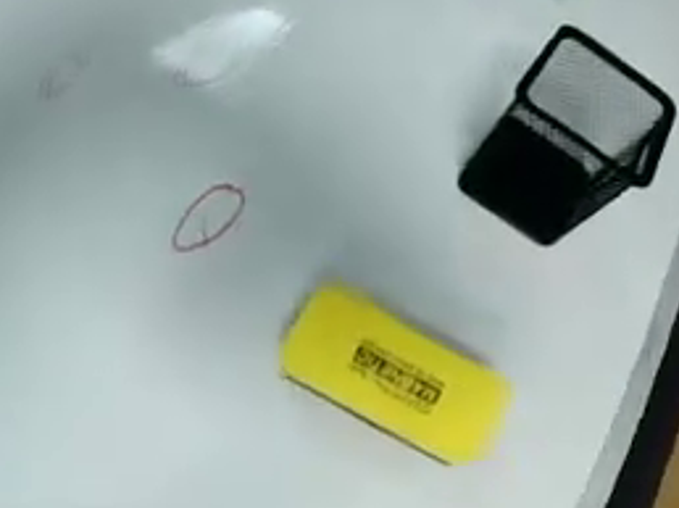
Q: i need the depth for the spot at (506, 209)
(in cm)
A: It's about 32 cm away.
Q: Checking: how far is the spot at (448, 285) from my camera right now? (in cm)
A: That's 31 cm.
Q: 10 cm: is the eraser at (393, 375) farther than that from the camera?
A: yes
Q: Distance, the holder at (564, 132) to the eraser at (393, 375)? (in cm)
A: 14 cm
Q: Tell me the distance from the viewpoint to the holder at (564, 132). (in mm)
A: Roughly 236 mm from the viewpoint.
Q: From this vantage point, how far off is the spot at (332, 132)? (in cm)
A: Around 33 cm.
